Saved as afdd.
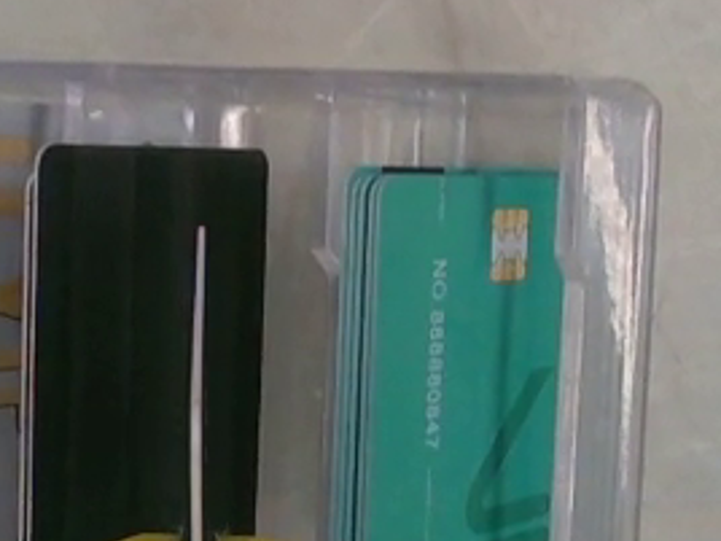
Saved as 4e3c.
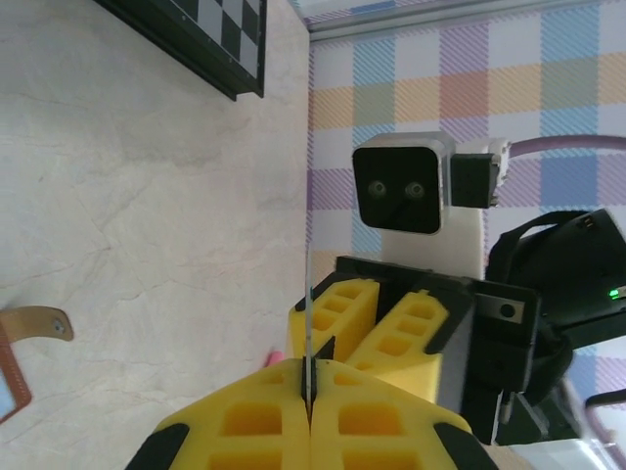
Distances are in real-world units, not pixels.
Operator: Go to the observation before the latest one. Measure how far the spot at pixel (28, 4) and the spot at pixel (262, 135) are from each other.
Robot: 5.3 cm
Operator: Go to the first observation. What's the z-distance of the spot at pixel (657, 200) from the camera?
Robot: 18.9 cm
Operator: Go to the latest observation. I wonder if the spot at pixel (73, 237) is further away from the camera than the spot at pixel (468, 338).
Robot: yes
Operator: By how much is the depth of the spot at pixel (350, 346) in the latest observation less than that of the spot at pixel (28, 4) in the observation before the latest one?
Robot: 4.5 cm
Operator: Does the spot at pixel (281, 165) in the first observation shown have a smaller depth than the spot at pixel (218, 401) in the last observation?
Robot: no
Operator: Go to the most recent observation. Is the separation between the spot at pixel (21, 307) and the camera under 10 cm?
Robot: no
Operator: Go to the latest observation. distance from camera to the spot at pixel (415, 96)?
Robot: 77.6 cm
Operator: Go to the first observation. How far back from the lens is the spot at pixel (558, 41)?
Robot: 18.7 cm
